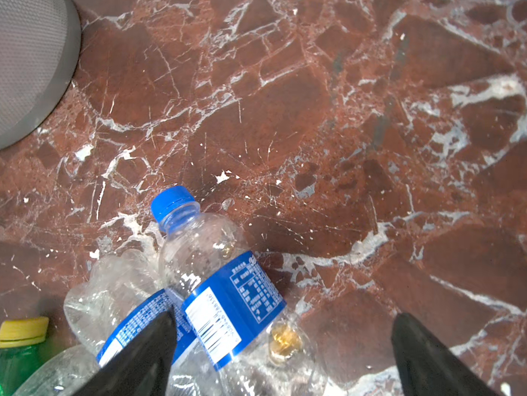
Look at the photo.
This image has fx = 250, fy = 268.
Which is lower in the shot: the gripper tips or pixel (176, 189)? The gripper tips
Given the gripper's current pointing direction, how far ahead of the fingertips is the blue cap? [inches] About 3.9 inches
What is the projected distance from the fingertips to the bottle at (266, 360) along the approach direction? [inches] About 2.0 inches
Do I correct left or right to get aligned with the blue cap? Left
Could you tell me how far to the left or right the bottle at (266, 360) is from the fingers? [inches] Left by 0.4 inches
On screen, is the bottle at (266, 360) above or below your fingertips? Below
